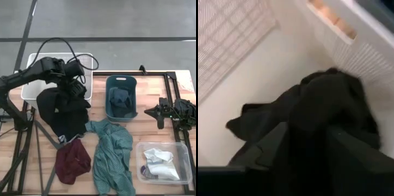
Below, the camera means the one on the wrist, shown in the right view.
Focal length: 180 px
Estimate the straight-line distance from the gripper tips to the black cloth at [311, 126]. The gap between the jaw tips and the black cloth at [311, 126] is about 11 millimeters.
